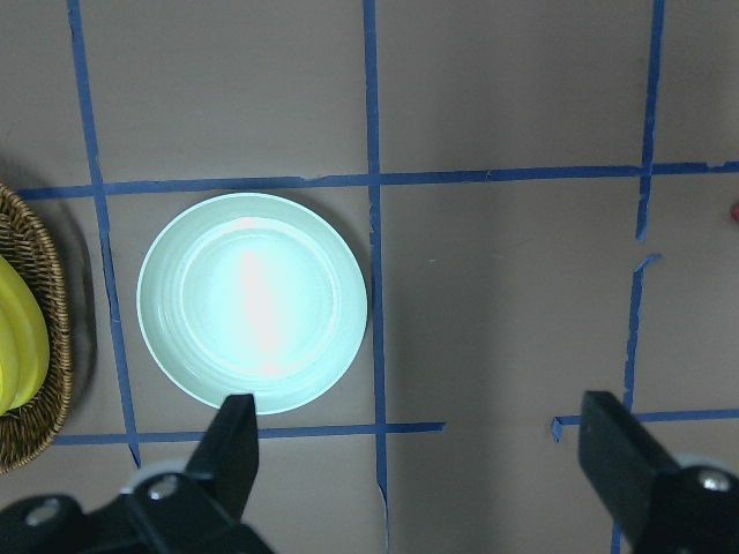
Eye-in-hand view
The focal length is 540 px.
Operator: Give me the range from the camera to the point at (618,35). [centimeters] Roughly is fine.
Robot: It's 45 centimeters away.
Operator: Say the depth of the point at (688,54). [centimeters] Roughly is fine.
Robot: The depth is 45 centimeters.
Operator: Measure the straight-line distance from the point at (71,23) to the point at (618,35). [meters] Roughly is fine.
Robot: It comes to 0.45 meters.
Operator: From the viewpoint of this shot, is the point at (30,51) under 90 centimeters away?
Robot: yep
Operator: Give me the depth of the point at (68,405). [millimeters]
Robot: Approximately 464 millimeters.
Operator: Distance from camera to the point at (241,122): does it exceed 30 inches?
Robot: nope
